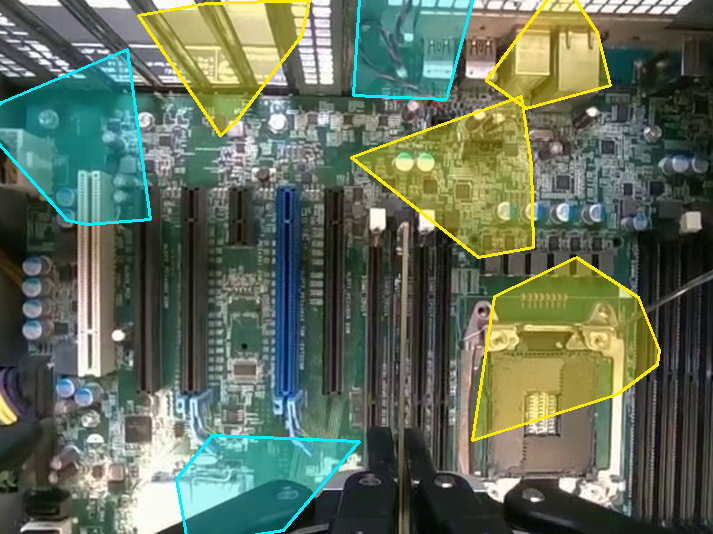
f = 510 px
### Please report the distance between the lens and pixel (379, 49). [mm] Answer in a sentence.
Pixel (379, 49) has a depth from the camera of 213 millimeters.

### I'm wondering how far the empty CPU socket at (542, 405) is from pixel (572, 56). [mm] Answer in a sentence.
The estimated distance from the empty CPU socket at (542, 405) to pixel (572, 56) is 149 millimeters.

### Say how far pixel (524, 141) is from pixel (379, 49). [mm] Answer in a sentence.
The real-world distance between pixel (524, 141) and pixel (379, 49) is approximately 77 millimeters.

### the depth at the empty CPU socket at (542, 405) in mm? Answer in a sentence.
The camera is separated from the empty CPU socket at (542, 405) by 230 millimeters.

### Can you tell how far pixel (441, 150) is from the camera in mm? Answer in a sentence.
Measured from the camera, pixel (441, 150) is 231 millimeters away.

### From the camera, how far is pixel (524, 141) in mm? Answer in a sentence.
Seen from the camera, pixel (524, 141) lies at a depth of 233 millimeters.

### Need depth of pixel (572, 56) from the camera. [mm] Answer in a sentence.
Pixel (572, 56) appears at a camera distance of 204 millimeters.

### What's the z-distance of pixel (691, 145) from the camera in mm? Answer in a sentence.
In this image, the depth of pixel (691, 145) is roughly 236 millimeters.

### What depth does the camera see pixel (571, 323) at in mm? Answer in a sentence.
Seen from the camera, pixel (571, 323) lies at a depth of 230 millimeters.

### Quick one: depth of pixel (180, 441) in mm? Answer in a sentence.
The distance from the camera to pixel (180, 441) comes out to 226 millimeters.

